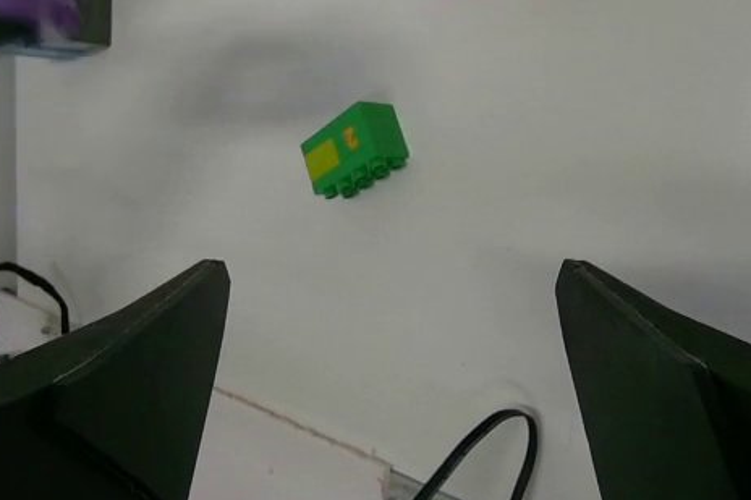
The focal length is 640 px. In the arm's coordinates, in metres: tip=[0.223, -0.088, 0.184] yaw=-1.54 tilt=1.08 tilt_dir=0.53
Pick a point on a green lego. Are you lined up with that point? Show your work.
Green lego: at (360, 148)
Spot straight below the gripper: (681, 240)
Offset right in the image ≈ -0.183 m
Offset up in the image ≈ 0.054 m
Image right, in the arm's axes = (cos(yaw), sin(yaw)) = (cos(-1.54), sin(-1.54)) = (0.031, -1.000)
Image up, in the arm's axes = (-sin(yaw), cos(yaw)) = (1.000, 0.031)
Move = offset right * image right + offset up * image up = -0.183 * (0.031, -1.000) + 0.054 * (1.000, 0.031) = (0.048, 0.185) m
Target = tip + move = (0.223, -0.088) + (0.048, 0.185) = (0.271, 0.097) m
Distance to move = sqrt(0.048^2 + 0.185^2) = 0.191 m
Lined up (within 0.02 m)? 0.191 >= 0.02, so no
